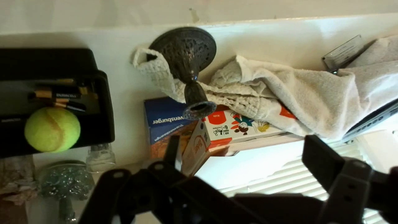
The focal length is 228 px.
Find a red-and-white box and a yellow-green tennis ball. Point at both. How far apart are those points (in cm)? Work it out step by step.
Red-and-white box: at (218, 131), depth ≈ 33.8 cm
Yellow-green tennis ball: at (51, 129), depth ≈ 28.2 cm
Gap in the image plane ≈ 21.0 cm
Depth gap = 33.8 − 28.2 = 5.6 cm
Total distance = √(gap in the image plane² + depth gap²) = √(21.0² + 5.6²) = 21.7 cm
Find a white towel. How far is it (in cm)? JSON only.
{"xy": [311, 90], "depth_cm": 37.2}
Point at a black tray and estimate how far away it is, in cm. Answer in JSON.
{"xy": [107, 108], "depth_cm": 27.4}
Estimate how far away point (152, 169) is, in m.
0.112
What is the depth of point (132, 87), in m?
0.331
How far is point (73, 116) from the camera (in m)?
0.308
